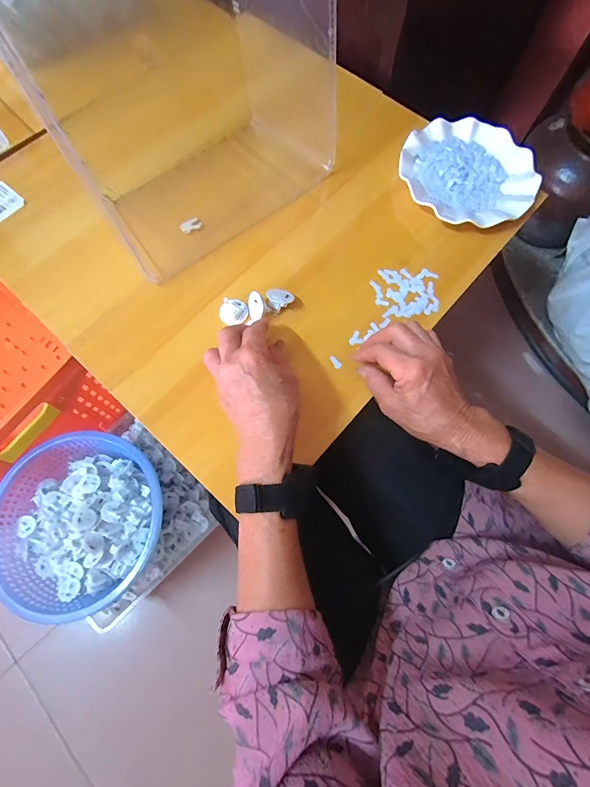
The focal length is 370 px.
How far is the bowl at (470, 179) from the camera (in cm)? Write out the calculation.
Endpoints: (398, 174), (540, 175)
Real span ≈ 19.8 cm
Apparent span = sqrt((540 - 398)^2 + (175 - 174)^2) = 142 px
Distance = focal length * real span / apparent span = 370 * 19.8 / 142 = 51.6 cm
